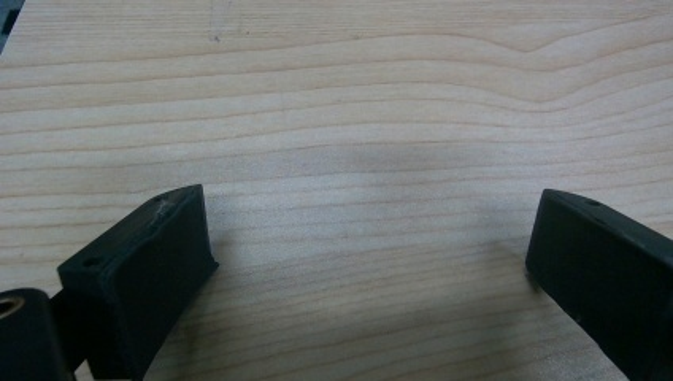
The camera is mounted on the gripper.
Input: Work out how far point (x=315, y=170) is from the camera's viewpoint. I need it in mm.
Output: 111 mm
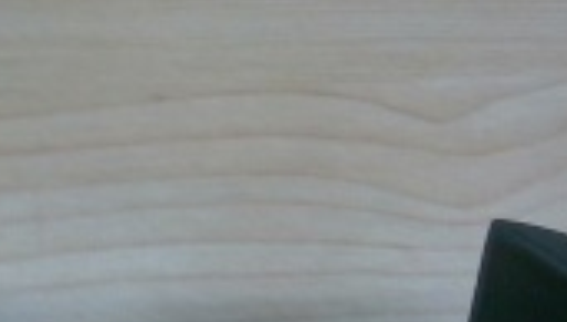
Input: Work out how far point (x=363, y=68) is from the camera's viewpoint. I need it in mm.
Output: 191 mm
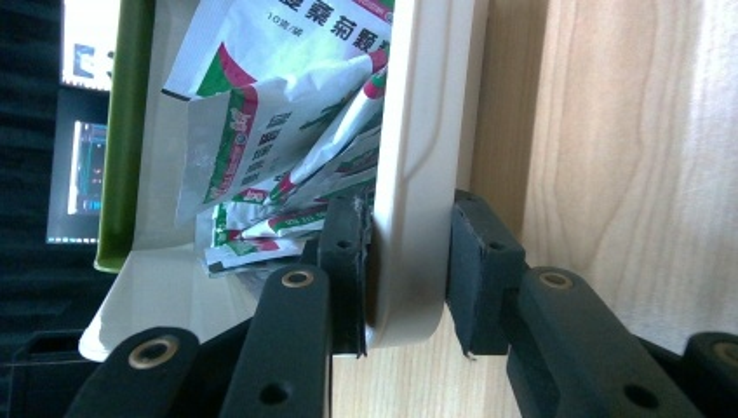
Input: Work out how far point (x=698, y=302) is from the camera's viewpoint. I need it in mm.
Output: 77 mm
